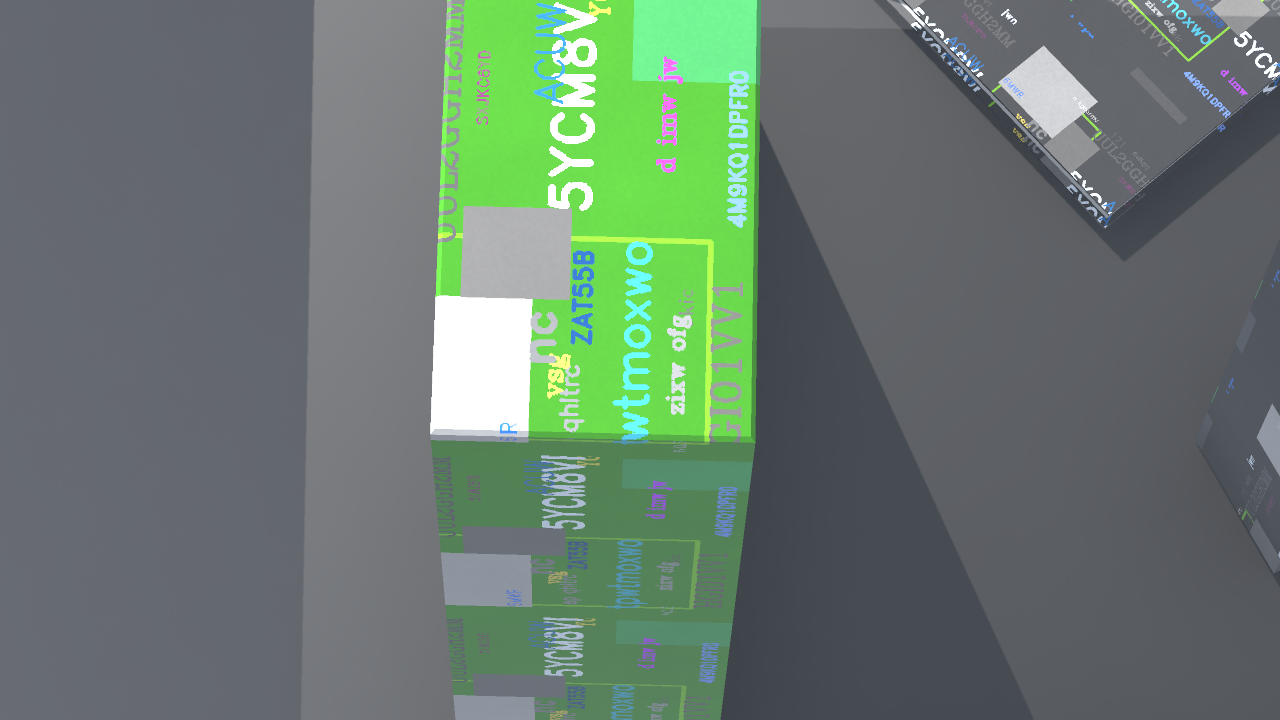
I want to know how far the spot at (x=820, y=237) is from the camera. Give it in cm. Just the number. 108.0
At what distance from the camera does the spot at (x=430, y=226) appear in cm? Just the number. 108.0
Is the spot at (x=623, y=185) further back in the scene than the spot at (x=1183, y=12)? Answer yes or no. No
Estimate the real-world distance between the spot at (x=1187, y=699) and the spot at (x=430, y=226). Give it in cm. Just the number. 21.4
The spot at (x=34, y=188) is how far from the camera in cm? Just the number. 108.1
